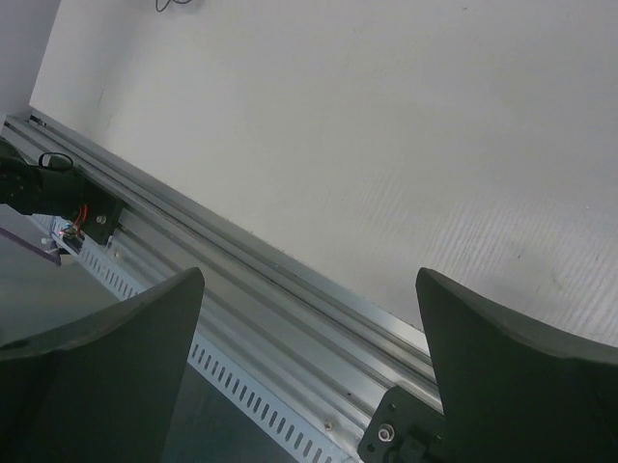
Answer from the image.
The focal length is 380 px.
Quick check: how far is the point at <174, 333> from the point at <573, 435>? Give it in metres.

0.11 metres

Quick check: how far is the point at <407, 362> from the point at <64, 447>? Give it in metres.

0.28 metres

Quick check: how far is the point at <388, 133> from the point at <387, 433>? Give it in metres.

0.26 metres

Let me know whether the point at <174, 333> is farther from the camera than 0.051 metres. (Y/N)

Y

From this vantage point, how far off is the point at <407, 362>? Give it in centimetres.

32 centimetres

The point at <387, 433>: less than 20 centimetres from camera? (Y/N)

N

